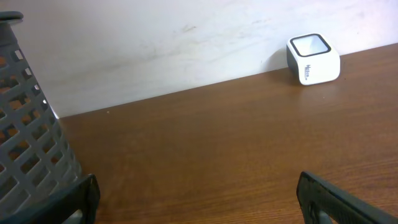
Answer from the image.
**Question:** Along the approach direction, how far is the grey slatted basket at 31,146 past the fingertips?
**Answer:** That'd be 13.5 cm.

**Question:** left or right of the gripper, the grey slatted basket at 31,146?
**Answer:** Left, I think.

